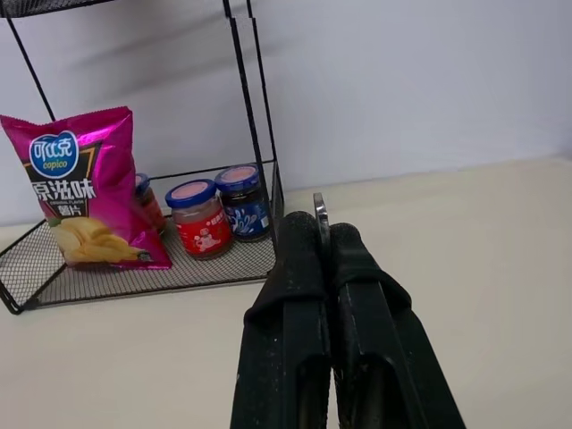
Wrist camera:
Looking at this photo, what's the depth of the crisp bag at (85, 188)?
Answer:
About 367 mm.
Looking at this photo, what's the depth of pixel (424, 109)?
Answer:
About 526 mm.
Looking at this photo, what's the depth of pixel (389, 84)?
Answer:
About 510 mm.
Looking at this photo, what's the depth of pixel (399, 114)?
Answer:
About 530 mm.
